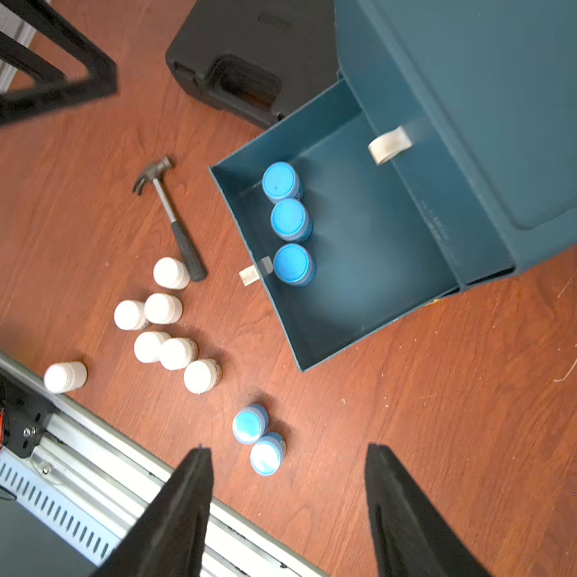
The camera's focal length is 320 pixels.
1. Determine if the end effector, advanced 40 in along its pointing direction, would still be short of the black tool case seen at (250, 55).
No.
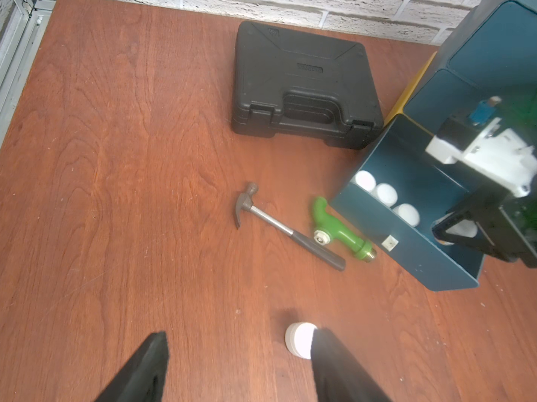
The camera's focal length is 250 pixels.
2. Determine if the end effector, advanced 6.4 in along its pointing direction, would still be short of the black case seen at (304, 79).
Yes.
